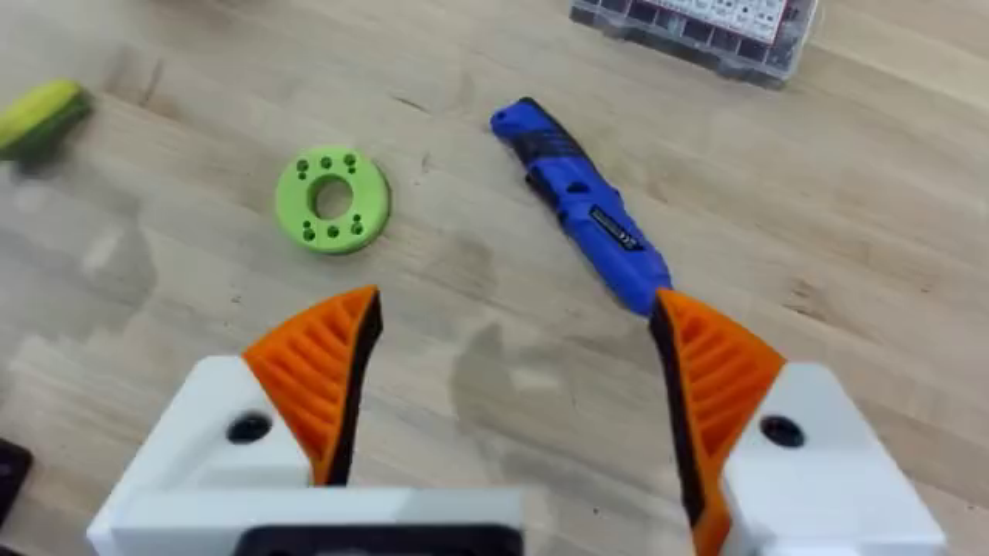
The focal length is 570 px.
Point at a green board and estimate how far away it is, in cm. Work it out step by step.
Pixel: (334, 237)
Edges: (277, 200), (390, 200)
Span in pixels = 390 - 277 = 113 px
Physical span ≈ 9.2 cm
Depth = focal length × physical span / span in pixels = 570 × 9.2 / 113 = 46.4 cm
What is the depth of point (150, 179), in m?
0.48
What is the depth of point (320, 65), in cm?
49.7
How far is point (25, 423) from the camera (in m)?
0.46
